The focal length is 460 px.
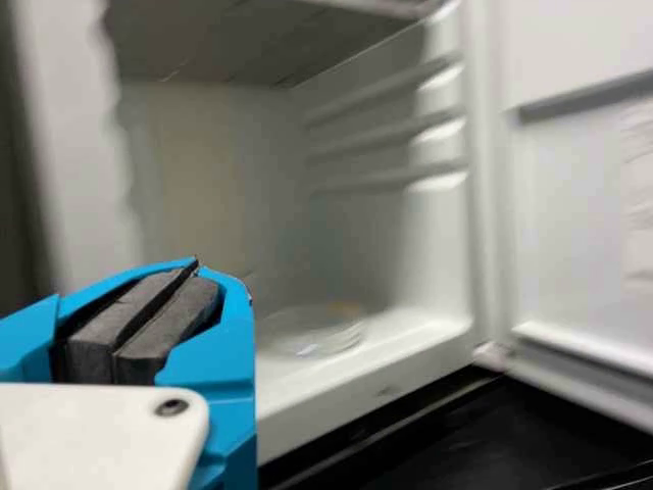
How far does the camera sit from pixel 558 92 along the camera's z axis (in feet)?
0.971

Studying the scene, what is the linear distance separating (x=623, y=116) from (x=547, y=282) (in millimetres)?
122

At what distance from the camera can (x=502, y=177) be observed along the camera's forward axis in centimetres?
31.9

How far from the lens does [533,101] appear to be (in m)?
0.312

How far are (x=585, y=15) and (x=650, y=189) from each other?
0.356ft

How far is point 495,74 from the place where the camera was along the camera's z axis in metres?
0.303

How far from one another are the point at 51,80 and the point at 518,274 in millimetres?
310

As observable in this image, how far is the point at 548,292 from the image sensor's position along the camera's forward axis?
33.4 cm

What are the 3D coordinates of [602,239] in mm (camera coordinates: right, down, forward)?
(177, -1, 293)

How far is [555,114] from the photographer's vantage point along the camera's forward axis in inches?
11.87

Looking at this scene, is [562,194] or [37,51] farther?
[562,194]

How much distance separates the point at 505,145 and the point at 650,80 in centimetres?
8.9

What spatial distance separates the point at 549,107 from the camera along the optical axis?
304mm

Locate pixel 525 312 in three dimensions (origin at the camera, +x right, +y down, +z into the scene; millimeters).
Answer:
(152, 53, 346)

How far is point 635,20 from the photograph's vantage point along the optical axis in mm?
248

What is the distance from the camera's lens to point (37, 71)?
0.167 meters

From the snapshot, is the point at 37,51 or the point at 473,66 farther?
the point at 473,66

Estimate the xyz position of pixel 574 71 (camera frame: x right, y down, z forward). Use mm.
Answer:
(155, -104, 284)

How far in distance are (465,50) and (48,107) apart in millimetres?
232
